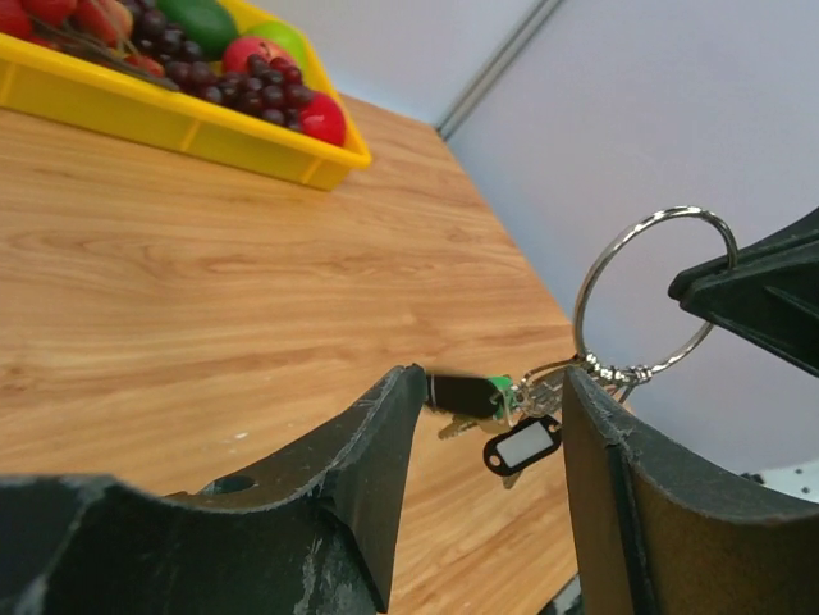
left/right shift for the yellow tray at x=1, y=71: left 331 mm
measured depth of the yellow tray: 370 mm
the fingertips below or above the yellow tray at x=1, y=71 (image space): below
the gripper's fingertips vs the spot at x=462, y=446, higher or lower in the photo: higher
